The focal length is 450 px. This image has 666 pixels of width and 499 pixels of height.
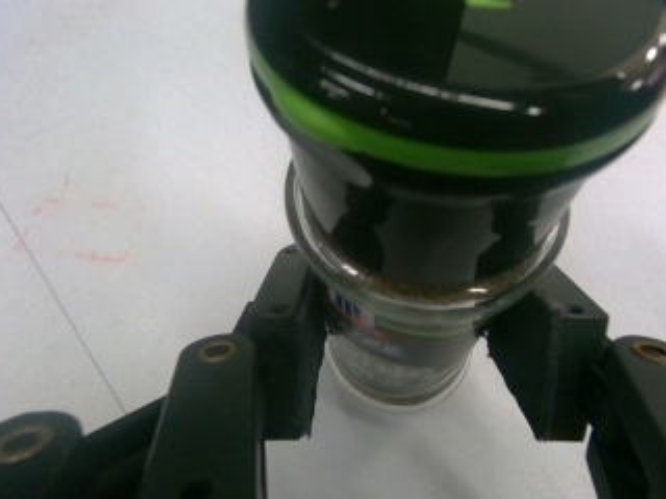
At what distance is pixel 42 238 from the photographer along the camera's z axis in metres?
0.17

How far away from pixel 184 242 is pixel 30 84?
0.407 ft

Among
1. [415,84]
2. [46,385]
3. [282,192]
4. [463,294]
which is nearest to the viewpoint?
[415,84]

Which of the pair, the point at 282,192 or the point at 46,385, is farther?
the point at 282,192

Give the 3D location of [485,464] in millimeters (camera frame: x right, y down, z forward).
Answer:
(43, 60, 124)

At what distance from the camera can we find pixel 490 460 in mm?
124

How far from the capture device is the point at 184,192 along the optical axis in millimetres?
180

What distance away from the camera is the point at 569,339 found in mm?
69

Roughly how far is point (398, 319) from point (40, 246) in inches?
6.22

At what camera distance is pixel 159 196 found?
0.18 meters

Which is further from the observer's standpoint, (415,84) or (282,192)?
(282,192)

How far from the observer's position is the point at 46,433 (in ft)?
0.19

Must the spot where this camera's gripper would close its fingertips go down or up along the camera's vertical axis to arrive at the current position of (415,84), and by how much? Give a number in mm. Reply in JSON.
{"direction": "up", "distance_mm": 21}

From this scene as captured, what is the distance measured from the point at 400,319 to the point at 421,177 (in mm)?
28

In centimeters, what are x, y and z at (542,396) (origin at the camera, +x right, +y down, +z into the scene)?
(3.5, 2.4, 7.3)

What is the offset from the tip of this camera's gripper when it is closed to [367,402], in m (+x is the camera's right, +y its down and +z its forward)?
(-0.007, 0.038, 0.020)

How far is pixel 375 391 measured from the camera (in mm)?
100

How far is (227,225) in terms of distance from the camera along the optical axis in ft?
0.56

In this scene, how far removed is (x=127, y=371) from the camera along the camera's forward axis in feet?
0.48

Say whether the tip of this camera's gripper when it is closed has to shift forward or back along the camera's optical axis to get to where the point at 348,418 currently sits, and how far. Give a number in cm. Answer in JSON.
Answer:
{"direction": "forward", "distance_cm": 2.2}

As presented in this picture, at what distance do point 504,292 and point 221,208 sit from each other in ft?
0.43

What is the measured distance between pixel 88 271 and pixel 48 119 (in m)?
0.09

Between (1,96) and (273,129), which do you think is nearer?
(273,129)

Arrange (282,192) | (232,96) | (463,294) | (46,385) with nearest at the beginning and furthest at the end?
1. (463,294)
2. (46,385)
3. (282,192)
4. (232,96)

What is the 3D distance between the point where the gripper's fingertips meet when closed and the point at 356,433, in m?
0.05

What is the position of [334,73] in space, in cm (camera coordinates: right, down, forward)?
(0.0, -1.6, 4.1)
